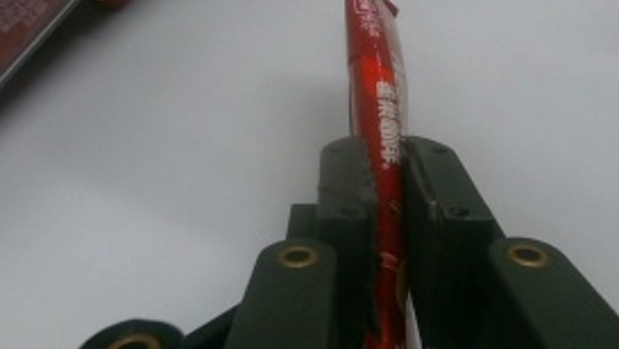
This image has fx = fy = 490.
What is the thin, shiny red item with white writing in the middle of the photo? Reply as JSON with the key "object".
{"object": "packet"}
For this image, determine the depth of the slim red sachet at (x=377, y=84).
4.6 inches
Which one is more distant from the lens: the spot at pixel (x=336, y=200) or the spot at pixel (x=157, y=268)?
the spot at pixel (x=157, y=268)
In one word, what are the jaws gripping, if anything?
Packet
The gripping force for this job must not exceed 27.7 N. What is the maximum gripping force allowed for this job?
27.7 N
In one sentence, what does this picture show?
A dark gripper holds a thin, shiny red packet edge-on above a plain pale surface, with part of another reddish object at the top left.
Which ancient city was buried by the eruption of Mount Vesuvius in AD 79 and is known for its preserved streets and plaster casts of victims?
Pompeii
